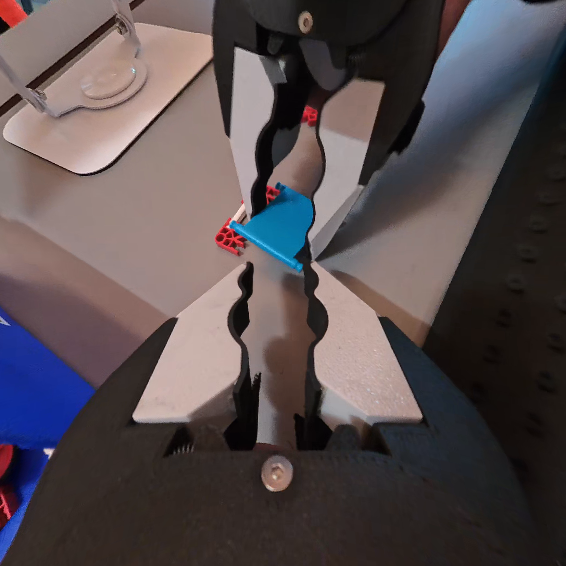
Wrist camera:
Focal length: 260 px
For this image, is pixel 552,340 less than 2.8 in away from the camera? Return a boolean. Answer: False
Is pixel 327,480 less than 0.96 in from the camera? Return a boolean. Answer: False
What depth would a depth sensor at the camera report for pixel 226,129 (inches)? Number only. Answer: 5.9
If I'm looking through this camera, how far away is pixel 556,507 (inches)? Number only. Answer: 4.2
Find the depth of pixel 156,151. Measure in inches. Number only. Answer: 10.0
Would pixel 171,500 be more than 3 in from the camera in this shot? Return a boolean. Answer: False
